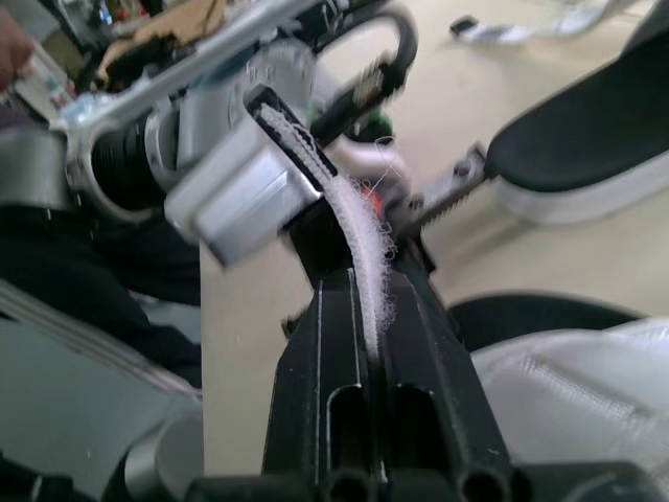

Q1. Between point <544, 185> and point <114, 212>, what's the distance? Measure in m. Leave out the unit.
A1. 0.256

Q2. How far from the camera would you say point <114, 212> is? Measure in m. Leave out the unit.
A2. 0.262

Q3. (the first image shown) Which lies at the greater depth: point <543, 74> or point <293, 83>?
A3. point <543, 74>

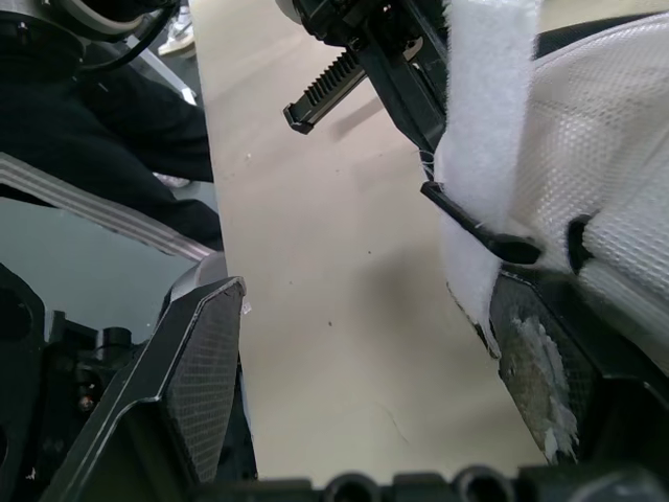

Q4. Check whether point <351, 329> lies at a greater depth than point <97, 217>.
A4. Nope

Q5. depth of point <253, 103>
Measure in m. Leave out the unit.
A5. 0.250

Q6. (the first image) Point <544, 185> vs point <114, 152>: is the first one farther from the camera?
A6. Nope

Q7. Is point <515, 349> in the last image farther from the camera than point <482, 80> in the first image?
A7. Nope

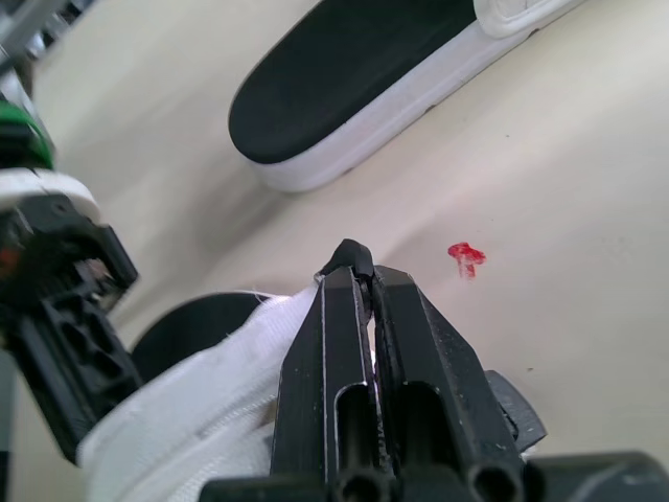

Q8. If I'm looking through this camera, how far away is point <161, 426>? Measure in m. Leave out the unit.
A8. 0.101

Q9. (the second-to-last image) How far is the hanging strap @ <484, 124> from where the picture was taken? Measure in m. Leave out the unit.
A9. 0.073

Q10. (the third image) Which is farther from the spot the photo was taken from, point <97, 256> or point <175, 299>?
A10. point <175, 299>

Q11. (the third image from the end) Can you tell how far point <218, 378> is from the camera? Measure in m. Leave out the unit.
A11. 0.239

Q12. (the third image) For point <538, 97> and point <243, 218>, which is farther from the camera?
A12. point <243, 218>

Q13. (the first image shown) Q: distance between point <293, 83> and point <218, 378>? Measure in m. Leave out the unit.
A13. 0.168

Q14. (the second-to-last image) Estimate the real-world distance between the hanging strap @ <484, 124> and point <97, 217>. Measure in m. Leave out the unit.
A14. 0.926

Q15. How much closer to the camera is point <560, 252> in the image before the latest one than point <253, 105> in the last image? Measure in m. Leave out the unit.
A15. 0.114

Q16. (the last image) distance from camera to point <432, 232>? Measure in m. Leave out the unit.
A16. 0.145

